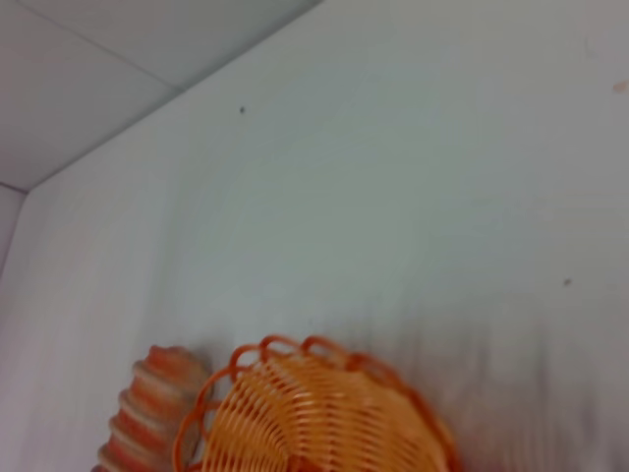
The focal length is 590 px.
Input: Is the separation between pixel <597, 123> and the camera under 3.7 inches? (Y/N)
Output: N
Input: Which is the more distant of pixel <2, 415> and pixel <267, 363>?
Output: I think pixel <2, 415>.
Input: How far apart, point to point, are pixel <198, 267> and pixel <376, 226> in inches?
Output: It's about 6.7 inches.
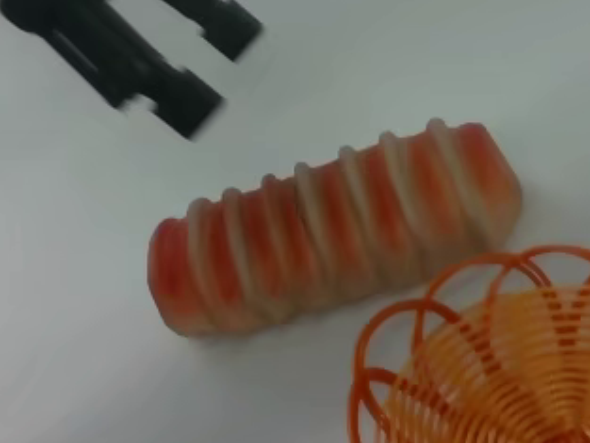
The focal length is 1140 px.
Input: Is the separation between pixel <48, 279> and the camera under 10 inches? (Y/N)
Output: N
Input: Which is the more distant of pixel <319, 44> and pixel <589, 112>?
Output: I think pixel <319, 44>.
Input: How far apart, point to point, are pixel <589, 112> and pixel <377, 261> in inches?
Output: It's about 4.8 inches.
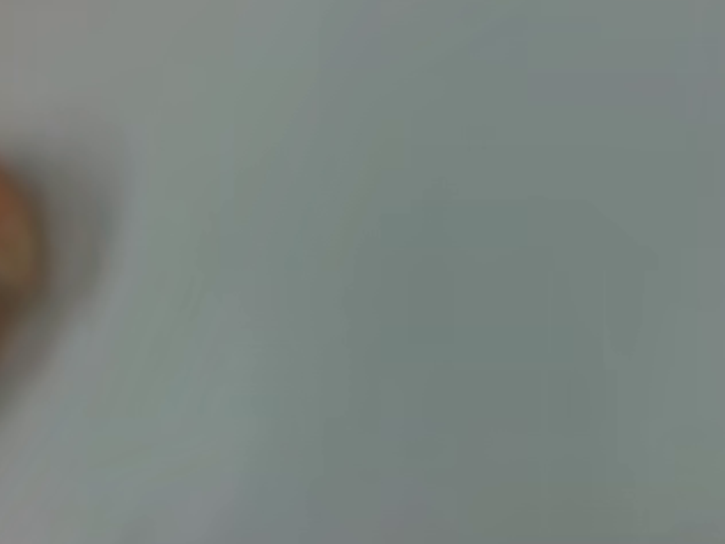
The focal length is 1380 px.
Input: Is the separation between pixel <372, 313> and the camera under 20 inches? (Y/N)
Output: Y
Input: How far apart, point to point, are pixel <306, 113> and pixel <79, 513> in inches?
Output: It's about 4.2 inches.
